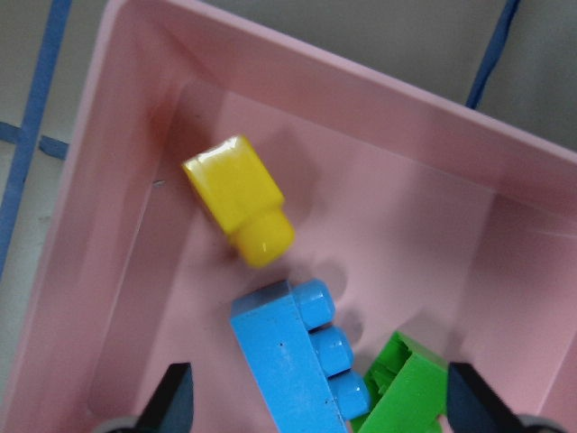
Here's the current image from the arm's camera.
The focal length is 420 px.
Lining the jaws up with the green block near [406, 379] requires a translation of 0.055 meters right and 0.046 meters down.
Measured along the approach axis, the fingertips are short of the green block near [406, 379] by 0.081 meters.
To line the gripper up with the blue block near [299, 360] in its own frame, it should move 0.008 meters left and 0.031 meters down.
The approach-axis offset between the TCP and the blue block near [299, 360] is 0.073 meters.
